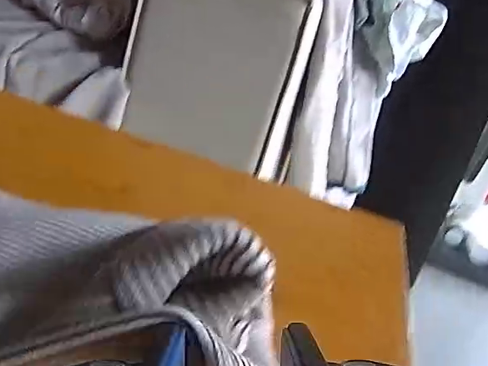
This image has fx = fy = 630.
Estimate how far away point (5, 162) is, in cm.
41.7
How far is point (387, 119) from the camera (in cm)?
128.6
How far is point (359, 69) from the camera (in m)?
1.10
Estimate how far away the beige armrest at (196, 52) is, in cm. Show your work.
Real size ~ 25.2 cm
Opposite edges: (130, 35), (302, 81)
Size in pixels = sqrt((302 - 130)**2 + (81 - 35)**2) = 178 px
Depth = focal length * real size / size in pixels = 630 * 25.2 / 178 = 89.2 cm
